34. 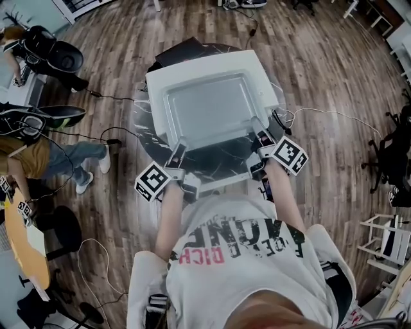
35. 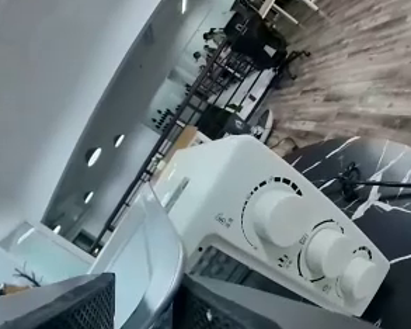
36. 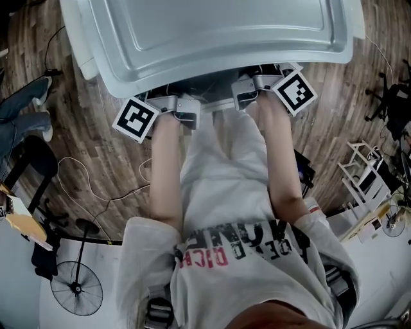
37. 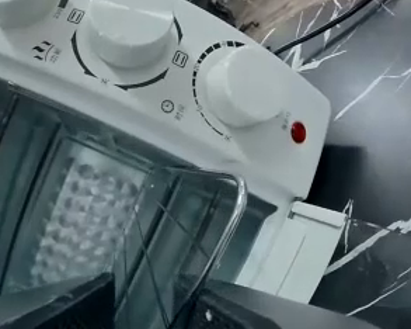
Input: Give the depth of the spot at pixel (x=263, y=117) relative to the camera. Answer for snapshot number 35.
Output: Around 2.52 meters
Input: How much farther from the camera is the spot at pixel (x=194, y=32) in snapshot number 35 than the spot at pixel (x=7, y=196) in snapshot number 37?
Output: 3.97 meters
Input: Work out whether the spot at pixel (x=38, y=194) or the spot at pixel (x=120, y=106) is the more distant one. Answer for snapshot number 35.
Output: The spot at pixel (x=120, y=106)
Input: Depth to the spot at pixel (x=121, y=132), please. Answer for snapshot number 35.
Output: Around 4.09 meters
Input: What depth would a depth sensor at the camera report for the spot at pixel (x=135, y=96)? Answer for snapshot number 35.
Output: Around 4.06 meters
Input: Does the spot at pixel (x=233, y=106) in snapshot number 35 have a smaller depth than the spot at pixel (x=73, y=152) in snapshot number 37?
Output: No
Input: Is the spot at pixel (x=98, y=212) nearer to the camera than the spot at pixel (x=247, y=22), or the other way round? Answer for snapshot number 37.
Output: The spot at pixel (x=98, y=212)
